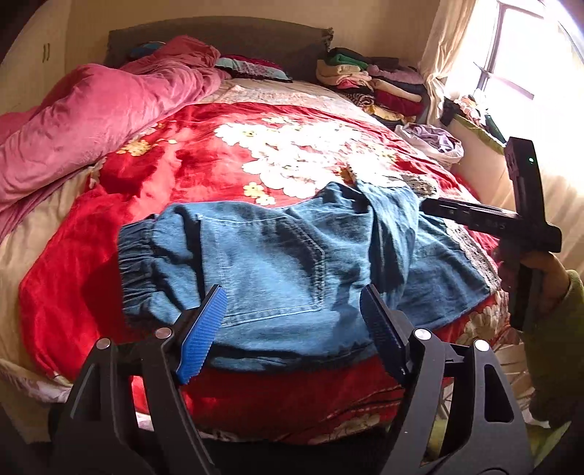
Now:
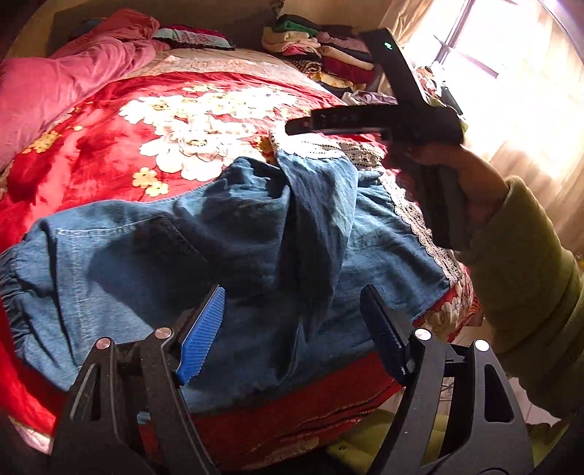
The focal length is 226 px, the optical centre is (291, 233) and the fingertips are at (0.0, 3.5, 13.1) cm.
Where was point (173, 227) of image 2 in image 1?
[295, 225]
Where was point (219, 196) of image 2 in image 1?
[320, 210]
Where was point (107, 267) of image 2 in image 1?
[242, 247]
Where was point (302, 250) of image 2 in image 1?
[383, 251]
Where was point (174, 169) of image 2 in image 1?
[277, 186]
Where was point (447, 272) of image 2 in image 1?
[488, 281]
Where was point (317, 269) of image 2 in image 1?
[394, 266]
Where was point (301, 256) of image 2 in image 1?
[382, 256]
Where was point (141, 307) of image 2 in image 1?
[273, 278]
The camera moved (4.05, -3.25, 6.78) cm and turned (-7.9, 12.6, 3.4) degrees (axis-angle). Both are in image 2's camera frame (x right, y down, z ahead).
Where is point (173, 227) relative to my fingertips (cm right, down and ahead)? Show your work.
Same point in image 1: (295, 225)
Lens distortion: too large to triangulate
Depth ~ 14.8 cm
Right of the camera ~ -8.6 cm
Down from the camera ~ -0.4 cm
From the fingertips = (right, down, depth) - fingertips = (-8.6, -0.4, 14.8) - (0.0, 3.5, 13.1) = (-8.6, -3.9, 1.7) cm
Between the fingers? no
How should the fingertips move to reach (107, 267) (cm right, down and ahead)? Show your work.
Same point in image 1: (242, 247)
Lens distortion: too large to triangulate
Depth ~ 11.8 cm
Right of the camera ~ -12.9 cm
Down from the camera ~ 2.4 cm
From the fingertips = (right, down, depth) - fingertips = (-12.9, 2.4, 11.8) - (0.0, 3.5, 13.1) = (-12.9, -1.1, -1.3) cm
Between the fingers? no
